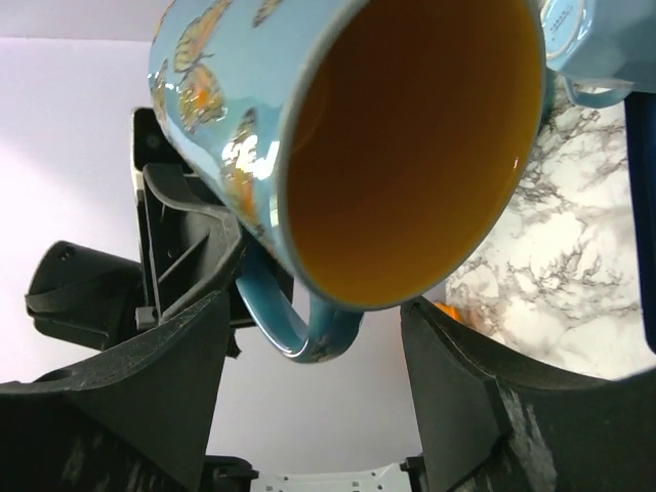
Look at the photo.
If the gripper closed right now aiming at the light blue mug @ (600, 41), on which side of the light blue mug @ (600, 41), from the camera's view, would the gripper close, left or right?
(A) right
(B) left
(B) left
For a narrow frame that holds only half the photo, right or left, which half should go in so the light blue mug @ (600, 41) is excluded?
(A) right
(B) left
(B) left
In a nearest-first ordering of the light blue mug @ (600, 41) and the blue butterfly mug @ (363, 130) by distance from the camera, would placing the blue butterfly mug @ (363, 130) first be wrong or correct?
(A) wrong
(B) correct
(B) correct
